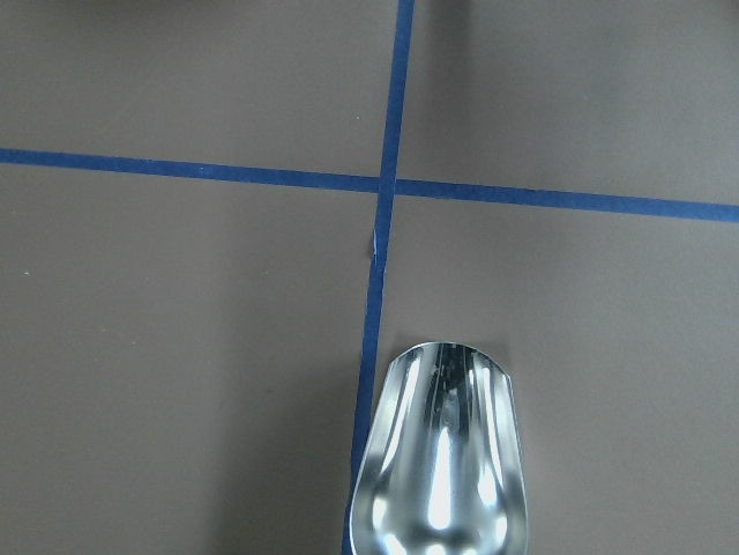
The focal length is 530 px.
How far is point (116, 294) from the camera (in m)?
0.361
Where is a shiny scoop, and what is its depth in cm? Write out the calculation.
Position in the image: (440, 480)
Edges: (366, 448), (520, 448)
Size in pixels = 520 - 366 = 154 px
Actual size: about 9.1 cm
Depth = focal length * actual size / size in pixels = 530 * 9.1 / 154 = 31.3 cm
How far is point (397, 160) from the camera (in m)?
0.340
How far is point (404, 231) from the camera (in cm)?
33.9
